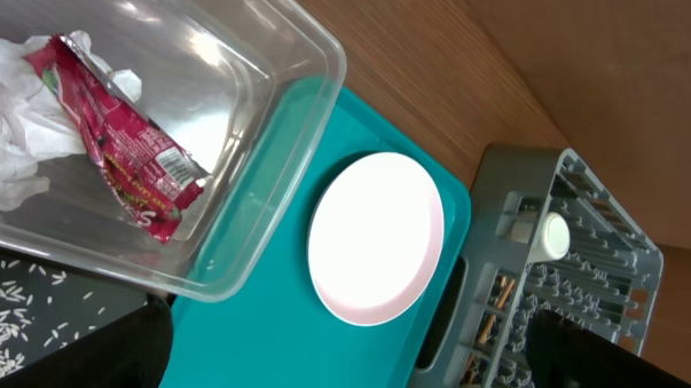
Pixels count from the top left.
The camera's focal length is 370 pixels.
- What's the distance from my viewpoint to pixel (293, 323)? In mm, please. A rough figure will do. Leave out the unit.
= 370
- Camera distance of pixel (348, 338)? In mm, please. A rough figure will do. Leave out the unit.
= 413
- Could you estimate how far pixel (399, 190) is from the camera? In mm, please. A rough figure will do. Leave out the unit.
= 422
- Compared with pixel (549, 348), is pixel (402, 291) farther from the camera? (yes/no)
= yes
